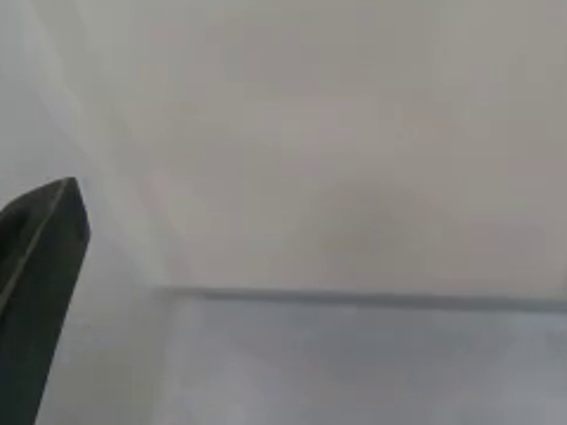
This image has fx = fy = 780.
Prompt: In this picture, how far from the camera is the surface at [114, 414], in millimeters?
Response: 759 millimeters.

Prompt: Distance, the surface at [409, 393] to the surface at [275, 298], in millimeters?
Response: 194 millimeters.

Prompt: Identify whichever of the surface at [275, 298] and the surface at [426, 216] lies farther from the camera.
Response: The surface at [275, 298].

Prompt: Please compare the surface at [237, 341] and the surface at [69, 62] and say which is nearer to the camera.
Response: The surface at [69, 62].

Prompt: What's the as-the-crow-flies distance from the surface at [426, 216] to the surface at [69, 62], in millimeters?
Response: 317 millimeters.

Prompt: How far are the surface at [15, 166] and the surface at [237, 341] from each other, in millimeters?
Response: 398 millimeters.

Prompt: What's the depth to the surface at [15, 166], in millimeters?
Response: 579 millimeters.

